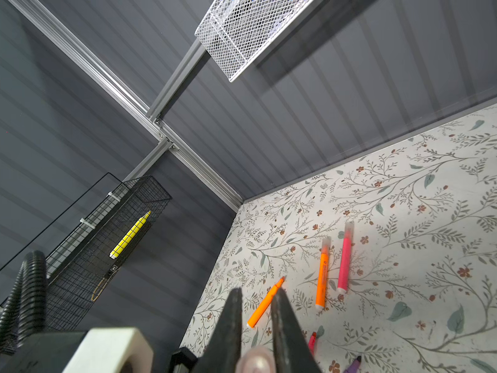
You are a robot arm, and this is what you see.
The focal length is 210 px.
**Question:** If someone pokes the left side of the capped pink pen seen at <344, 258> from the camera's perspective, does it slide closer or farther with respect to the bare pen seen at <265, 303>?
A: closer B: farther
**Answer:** B

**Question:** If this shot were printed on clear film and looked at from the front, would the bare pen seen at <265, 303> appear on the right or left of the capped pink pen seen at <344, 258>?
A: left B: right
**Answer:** A

